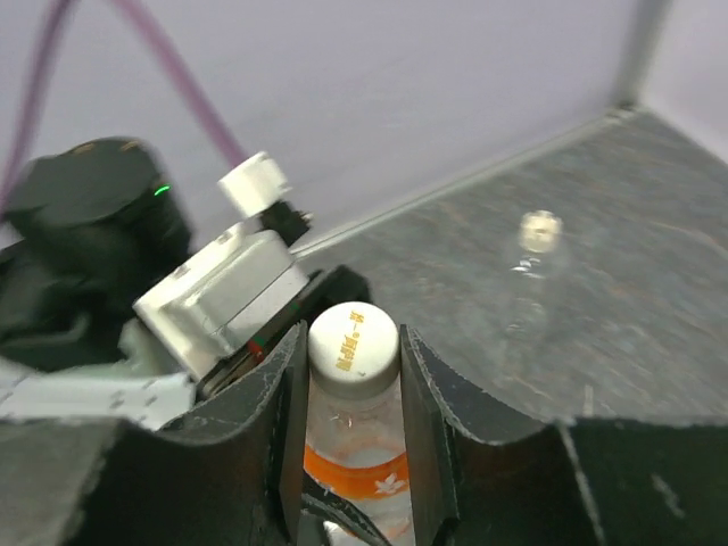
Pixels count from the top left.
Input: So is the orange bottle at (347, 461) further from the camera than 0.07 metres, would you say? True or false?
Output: true
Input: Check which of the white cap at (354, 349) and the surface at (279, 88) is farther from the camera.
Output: the surface at (279, 88)
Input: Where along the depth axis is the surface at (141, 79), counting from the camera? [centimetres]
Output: 49.6 centimetres
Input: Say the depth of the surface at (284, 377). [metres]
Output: 0.100 metres
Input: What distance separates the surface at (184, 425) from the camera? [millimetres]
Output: 72 millimetres
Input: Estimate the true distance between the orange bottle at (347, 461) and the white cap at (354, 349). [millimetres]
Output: 47 millimetres
